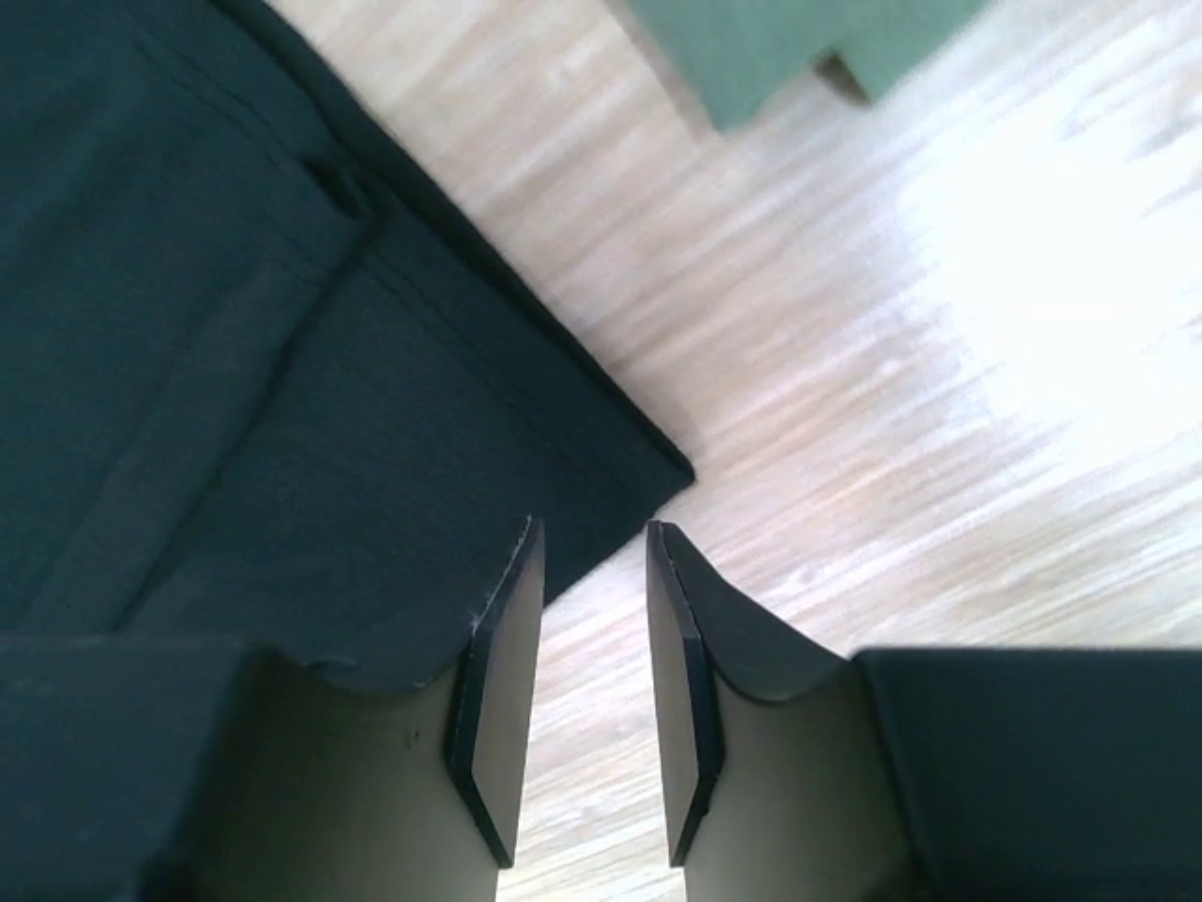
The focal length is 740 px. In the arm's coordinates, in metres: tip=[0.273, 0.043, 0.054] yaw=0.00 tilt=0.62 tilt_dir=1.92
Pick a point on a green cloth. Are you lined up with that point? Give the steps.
Green cloth: pixel (737, 47)
Where the gripper would land, going straight down: (633, 472)
Gap right in the picture ≈ 0.023 m
Gap up in the picture ≈ 0.091 m
Picture right, in the arm's axes = (cos(yaw), sin(yaw)) = (cos(0.00), sin(0.00)) = (1.000, 0.000)
Picture up, in the arm's axes = (-sin(yaw), cos(yaw)) = (0.000, 1.000)
Move = gap right · picture right + gap up · picture up = 0.023 · (1.000, 0.000) + 0.091 · (0.000, 1.000) = (0.023, 0.091) m
New position = tip + move = (0.273, 0.043) + (0.023, 0.091) = (0.296, 0.134) m
Distance to move = √(0.023² + 0.091²) = 0.094 m
Lined up (within 0.02 m)? 0.094 ≥ 0.02, so no
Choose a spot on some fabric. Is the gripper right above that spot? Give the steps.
Fabric: pixel (290, 399)
Where the gripper would land, going straight down: (633, 472)
Gap right in the picture ≈ -0.097 m
Gap up in the picture ≈ 0.014 m
Picture right, in the arm's axes = (cos(yaw), sin(yaw)) = (cos(0.00), sin(0.00)) = (1.000, 0.000)
Picture up, in the arm's axes = (-sin(yaw), cos(yaw)) = (0.000, 1.000)
Move = gap right · picture right + gap up · picture up = -0.097 · (1.000, 0.000) + 0.014 · (0.000, 1.000) = (-0.097, 0.014) m
New position = tip + move = (0.273, 0.043) + (-0.097, 0.014) = (0.176, 0.057) m
Distance to move = √((-0.097)² + 0.014²) = 0.098 m
Lined up (within 0.02 m)? 0.098 ≥ 0.02, so no
